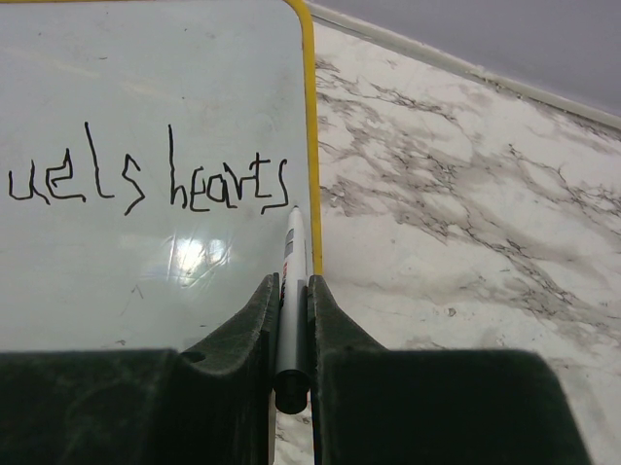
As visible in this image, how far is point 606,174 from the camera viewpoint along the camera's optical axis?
1.251 feet

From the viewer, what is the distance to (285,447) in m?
0.246

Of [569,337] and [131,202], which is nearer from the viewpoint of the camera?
[131,202]

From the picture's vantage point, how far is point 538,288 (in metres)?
0.312

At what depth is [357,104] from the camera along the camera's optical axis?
1.362 feet

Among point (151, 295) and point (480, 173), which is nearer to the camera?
point (151, 295)

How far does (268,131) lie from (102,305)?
14.4cm

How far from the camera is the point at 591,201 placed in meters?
0.362

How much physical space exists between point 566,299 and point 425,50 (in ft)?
1.098

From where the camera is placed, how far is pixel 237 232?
0.221m

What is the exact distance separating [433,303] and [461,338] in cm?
3.3

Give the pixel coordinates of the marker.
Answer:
[294,237]

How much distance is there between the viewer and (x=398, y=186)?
1.182 feet

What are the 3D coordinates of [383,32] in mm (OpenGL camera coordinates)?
(93, 256, -486)

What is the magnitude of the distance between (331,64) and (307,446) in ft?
1.290

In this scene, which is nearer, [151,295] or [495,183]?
[151,295]

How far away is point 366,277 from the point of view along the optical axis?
31.0 cm

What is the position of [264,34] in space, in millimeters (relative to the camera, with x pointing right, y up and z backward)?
(-22, 96, -184)
